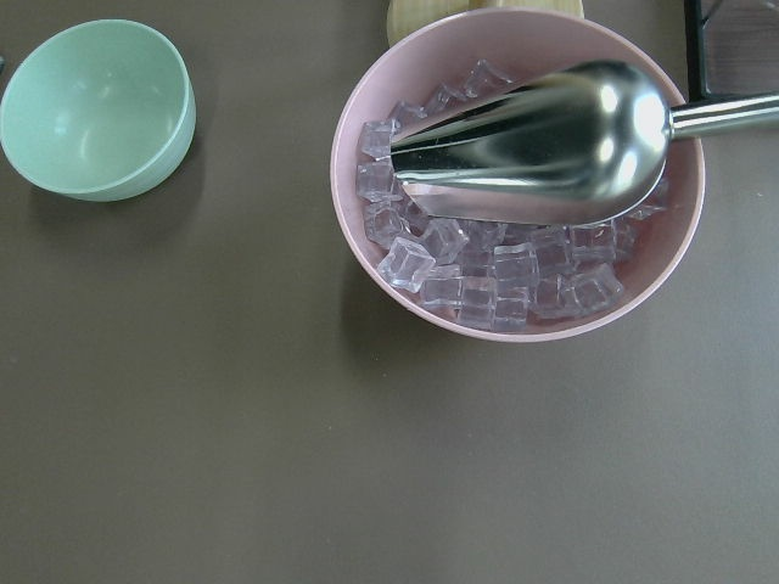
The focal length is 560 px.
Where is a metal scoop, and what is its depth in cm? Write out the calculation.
Pixel: (536, 127)
Opposite edges: (564, 70), (616, 214)
Size in the image = √((616 − 564)² + (214 − 70)²) = 153 px
Real size ≈ 8.1 cm
Distance from the camera = focal length × real size / size in the image = 560 × 8.1 / 153 = 29.6 cm
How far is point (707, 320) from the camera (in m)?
0.367
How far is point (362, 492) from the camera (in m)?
0.357
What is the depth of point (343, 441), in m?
0.366
